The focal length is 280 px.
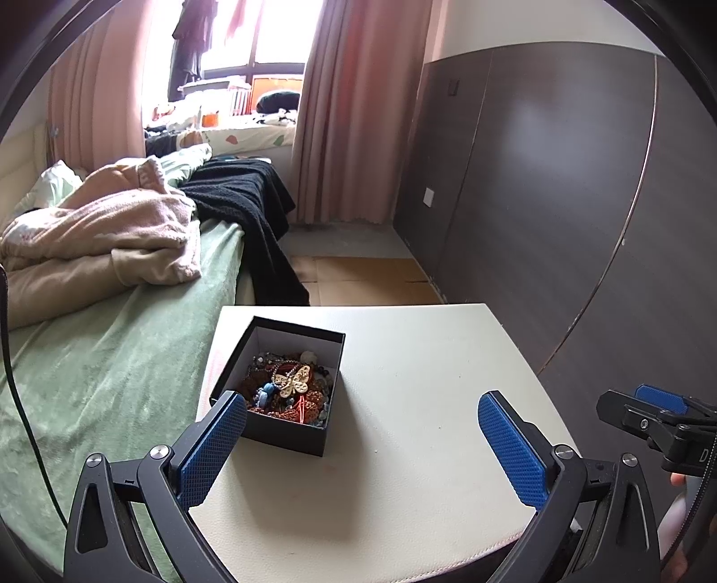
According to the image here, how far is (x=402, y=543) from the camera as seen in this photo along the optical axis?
0.559ft

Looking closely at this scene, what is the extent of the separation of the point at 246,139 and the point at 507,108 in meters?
1.37

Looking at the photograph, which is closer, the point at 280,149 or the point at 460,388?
the point at 460,388

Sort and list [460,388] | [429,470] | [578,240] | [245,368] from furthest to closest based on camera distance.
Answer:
[578,240], [460,388], [245,368], [429,470]

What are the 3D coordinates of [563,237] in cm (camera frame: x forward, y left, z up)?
(57.6, -54.7, 20.1)

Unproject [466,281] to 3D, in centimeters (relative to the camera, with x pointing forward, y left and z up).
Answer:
(105.8, -42.7, 12.1)

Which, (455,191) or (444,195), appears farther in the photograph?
(444,195)

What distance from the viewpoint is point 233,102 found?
1.57 meters

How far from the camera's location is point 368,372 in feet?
1.06

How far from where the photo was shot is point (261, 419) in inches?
7.88

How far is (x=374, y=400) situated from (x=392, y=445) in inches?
2.27

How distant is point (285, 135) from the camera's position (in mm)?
1328

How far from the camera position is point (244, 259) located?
0.70m

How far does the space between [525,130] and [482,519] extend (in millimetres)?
988

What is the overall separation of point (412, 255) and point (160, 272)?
1352 mm

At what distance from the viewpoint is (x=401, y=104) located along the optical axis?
1.22 metres

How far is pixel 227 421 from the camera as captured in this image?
0.287ft
